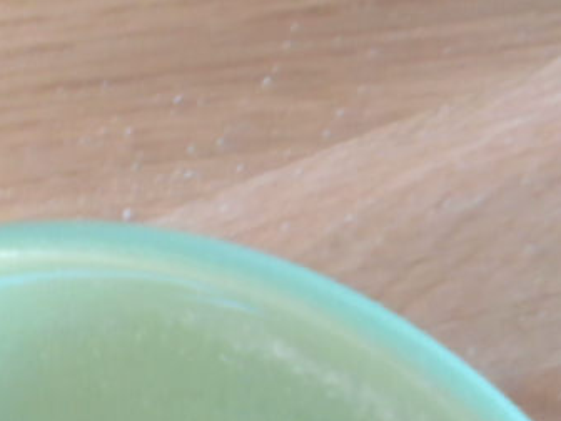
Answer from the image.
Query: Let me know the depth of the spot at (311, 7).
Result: 18.8 cm
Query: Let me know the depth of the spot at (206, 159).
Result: 19.2 cm
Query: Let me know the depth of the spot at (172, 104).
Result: 19.4 cm
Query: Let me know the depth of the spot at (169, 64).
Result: 19.4 cm
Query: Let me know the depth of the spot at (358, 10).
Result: 18.6 cm
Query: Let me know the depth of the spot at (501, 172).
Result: 17.8 cm
